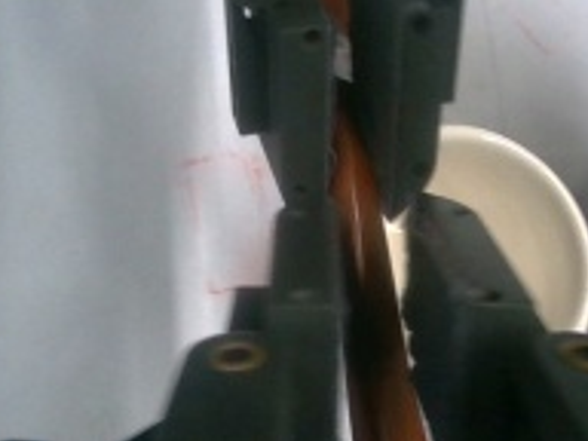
Input: Who's closer to the camera, point (44, 13) or point (298, 99)?
Output: Point (298, 99)
Input: What is the true 3D distance from point (433, 362) to point (298, 99)?
Output: 3.9 cm
Input: I want to know how far point (543, 424) is from the camera.
Output: 6.4 cm
Input: Hey, which is nearer the camera, point (188, 102) or point (433, 362)?
Output: Point (433, 362)
